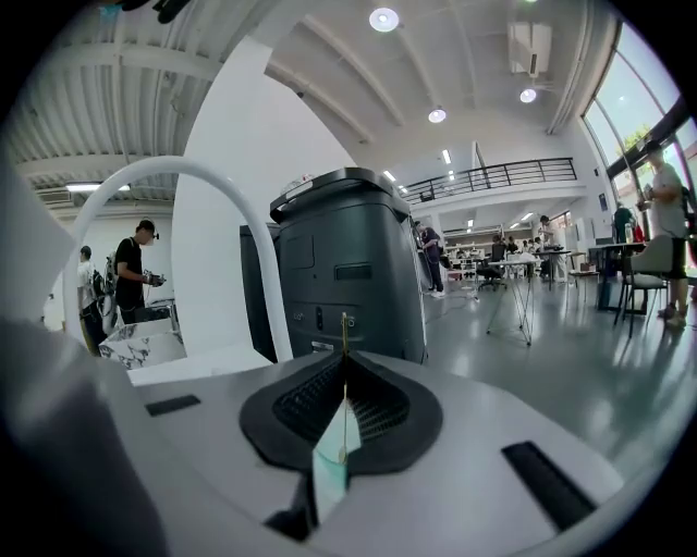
<question>Guess how far point x=484, y=164 is from the lens. Answer in cm.</question>
<answer>338</answer>
<question>Less than 100cm from the camera: is that where point x=358, y=268 is?</question>
<answer>Yes</answer>
<question>Is point x=285, y=222 located more distant from the camera compared to point x=206, y=337?</question>
<answer>Yes</answer>
